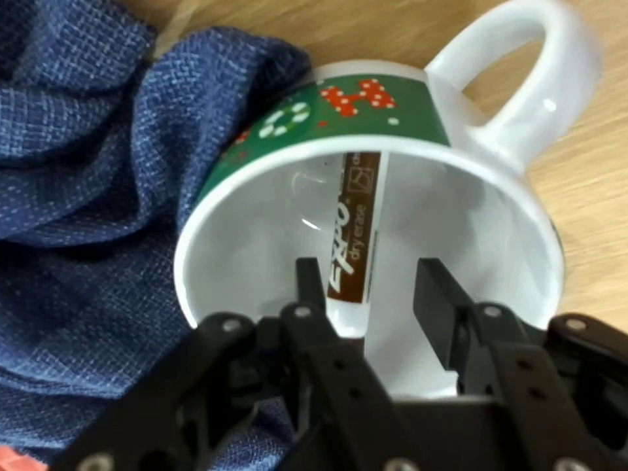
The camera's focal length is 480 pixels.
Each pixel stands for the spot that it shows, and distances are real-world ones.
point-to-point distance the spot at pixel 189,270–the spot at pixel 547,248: 10.3 cm
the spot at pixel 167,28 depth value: 18.5 cm
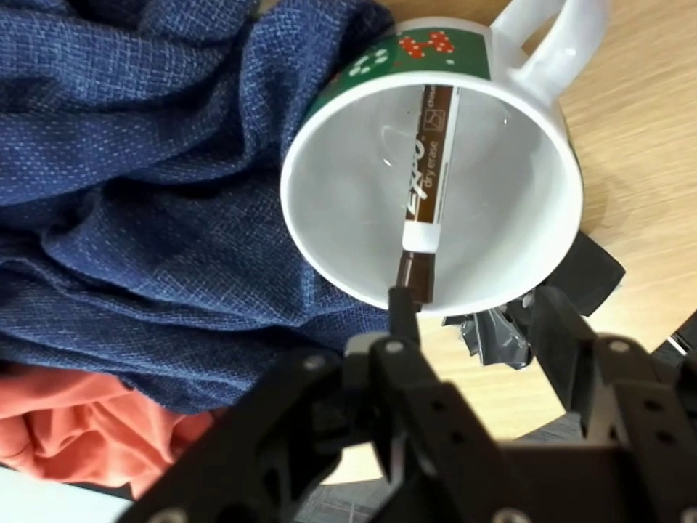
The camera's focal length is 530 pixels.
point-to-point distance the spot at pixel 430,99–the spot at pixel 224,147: 11.2 cm
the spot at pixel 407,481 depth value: 8.8 cm
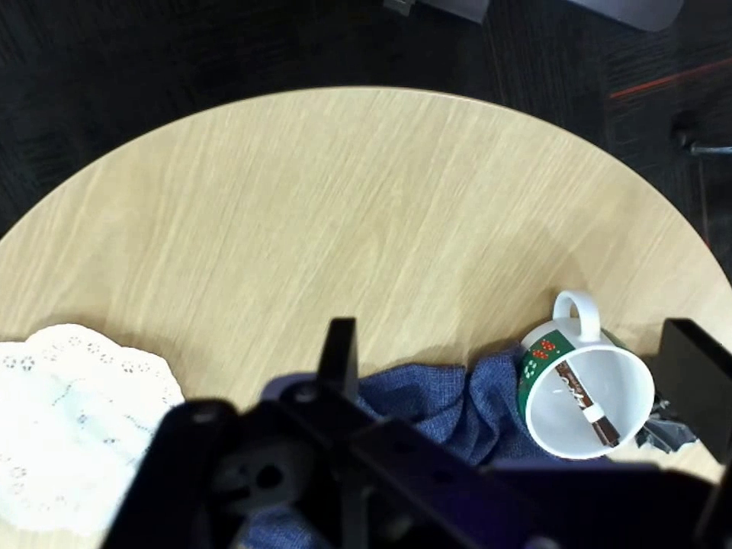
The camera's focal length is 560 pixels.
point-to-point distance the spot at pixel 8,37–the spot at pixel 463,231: 101.3 cm
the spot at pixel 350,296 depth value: 52.6 cm
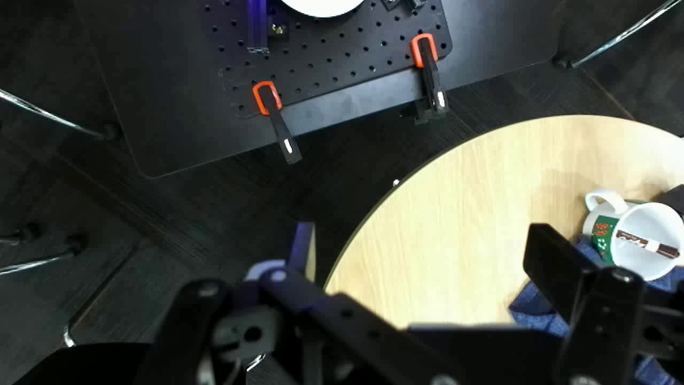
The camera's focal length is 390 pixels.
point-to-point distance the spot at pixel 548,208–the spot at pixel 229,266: 100.4 cm
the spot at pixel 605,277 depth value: 11.5 cm
